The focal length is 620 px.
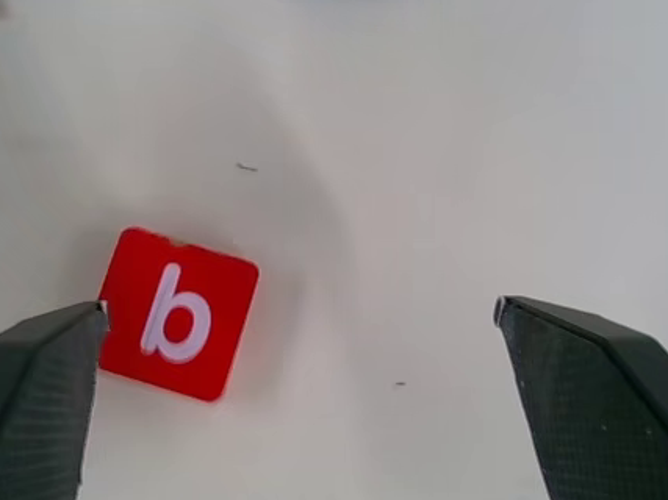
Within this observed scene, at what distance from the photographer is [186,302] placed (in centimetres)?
13.4

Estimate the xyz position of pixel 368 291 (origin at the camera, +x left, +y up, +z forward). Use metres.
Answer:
(-0.008, -0.010, 0.154)

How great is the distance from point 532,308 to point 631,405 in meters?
0.03

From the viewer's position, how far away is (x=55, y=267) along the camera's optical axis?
0.14 metres

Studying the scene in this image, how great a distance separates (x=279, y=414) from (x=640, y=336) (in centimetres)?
8.8

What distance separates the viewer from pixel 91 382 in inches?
3.64

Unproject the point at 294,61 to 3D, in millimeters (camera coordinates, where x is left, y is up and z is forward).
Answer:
(11, 50, 165)

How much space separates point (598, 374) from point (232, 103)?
0.11 m

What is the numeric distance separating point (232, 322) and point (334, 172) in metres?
0.05

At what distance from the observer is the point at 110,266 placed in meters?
0.13

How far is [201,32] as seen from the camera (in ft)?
0.53

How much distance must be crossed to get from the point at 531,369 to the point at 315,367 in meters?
0.06

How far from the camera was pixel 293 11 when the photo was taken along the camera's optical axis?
167 millimetres

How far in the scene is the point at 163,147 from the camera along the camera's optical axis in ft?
0.50

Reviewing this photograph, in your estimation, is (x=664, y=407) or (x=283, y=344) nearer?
(x=664, y=407)

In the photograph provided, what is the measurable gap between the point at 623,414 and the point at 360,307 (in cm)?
8.4

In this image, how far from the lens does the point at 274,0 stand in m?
0.17

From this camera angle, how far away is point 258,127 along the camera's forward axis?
0.521 feet

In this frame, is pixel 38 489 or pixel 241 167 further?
pixel 241 167

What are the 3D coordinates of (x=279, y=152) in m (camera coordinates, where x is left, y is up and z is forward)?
(0.014, 0.025, 0.158)
